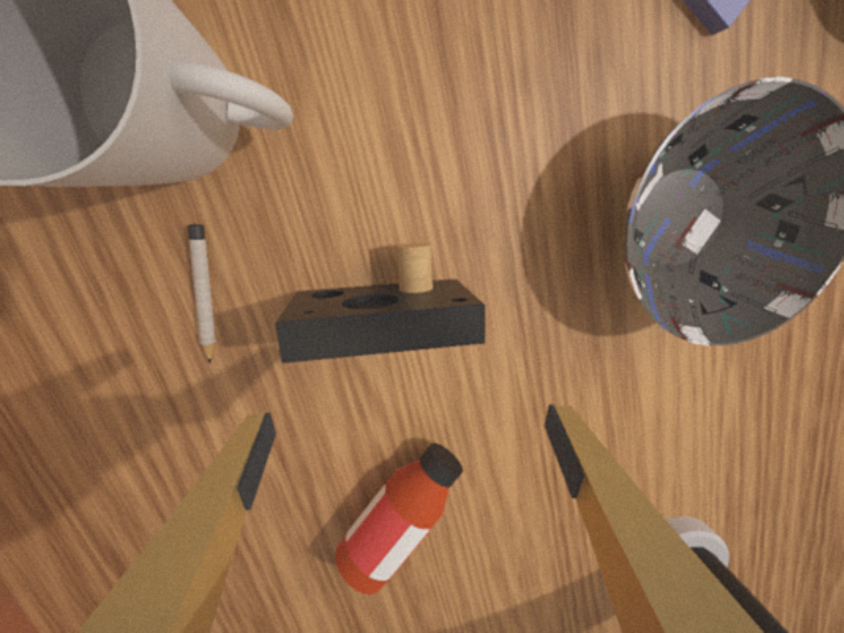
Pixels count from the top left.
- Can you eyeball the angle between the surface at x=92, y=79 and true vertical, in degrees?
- 90 deg.
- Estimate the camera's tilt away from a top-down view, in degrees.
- 18 deg.
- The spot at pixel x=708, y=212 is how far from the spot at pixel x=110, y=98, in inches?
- 14.9 inches.
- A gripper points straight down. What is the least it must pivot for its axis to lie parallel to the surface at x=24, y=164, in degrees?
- 1 deg.
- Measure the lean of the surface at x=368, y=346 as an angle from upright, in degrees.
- 90 deg.
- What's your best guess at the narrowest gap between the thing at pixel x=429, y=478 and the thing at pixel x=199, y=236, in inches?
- 5.9 inches.
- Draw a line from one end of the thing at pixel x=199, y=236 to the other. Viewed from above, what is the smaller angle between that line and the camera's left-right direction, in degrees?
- 87 deg.
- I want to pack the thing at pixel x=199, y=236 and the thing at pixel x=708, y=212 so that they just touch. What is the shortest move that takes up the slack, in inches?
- 9.6 inches.
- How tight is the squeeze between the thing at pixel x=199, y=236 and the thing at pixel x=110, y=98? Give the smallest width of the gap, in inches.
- 0.9 inches.
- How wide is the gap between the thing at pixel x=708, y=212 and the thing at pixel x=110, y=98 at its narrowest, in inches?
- 7.0 inches.
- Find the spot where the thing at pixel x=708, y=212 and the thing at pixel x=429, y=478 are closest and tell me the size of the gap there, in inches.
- 6.3 inches.
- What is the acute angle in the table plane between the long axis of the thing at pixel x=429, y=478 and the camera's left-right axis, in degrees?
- 54 deg.
